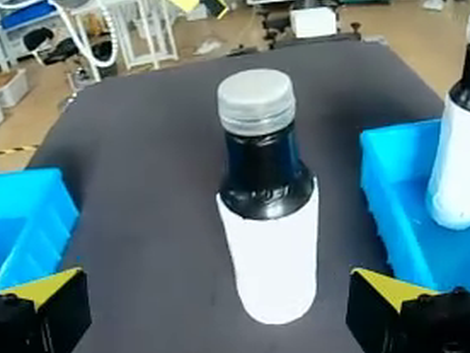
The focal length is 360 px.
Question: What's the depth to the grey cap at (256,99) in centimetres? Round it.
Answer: Approx. 17 centimetres

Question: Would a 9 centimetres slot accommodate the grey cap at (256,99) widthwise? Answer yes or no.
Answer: Yes

